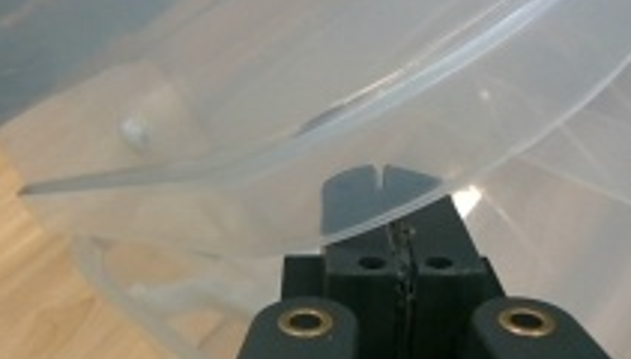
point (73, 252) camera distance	33.8 centimeters
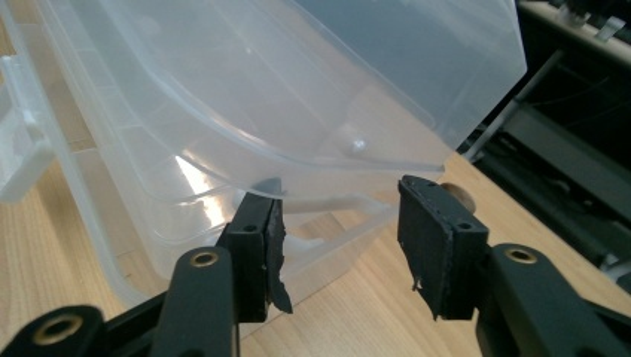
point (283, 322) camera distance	22.6 centimeters
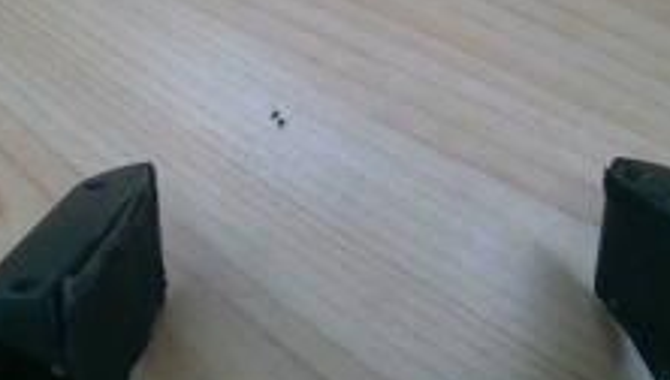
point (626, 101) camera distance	12.6 centimeters
